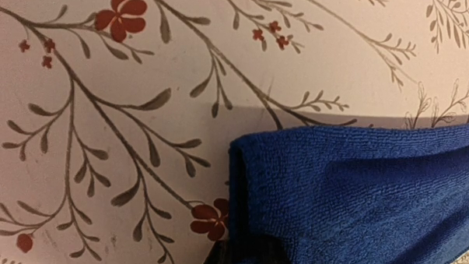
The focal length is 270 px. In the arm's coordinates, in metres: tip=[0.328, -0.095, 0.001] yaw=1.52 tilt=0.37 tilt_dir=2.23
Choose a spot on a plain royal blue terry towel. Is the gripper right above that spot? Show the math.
Plain royal blue terry towel: pixel (372, 209)
Going straight down, the gripper lands at: (244, 245)
Gap right in the picture ≈ 0.053 m
Gap up in the picture ≈ 0.011 m
Picture right, in the arm's axes = (cos(yaw), sin(yaw)) = (cos(1.52), sin(1.52)) = (0.051, 0.999)
Picture up, in the arm's axes = (-sin(yaw), cos(yaw)) = (-0.999, 0.051)
Move = gap right × picture right + gap up × picture up = 0.053 × (0.051, 0.999) + 0.011 × (-0.999, 0.051) = (-0.008, 0.054) m
Goal = tip + move = (0.328, -0.095) + (-0.008, 0.054) = (0.320, -0.041) m
Length of the move = √((-0.008)² + 0.054²) = 0.055 m
Lined up (within 0.02 m)? 0.055 ≥ 0.02, so no
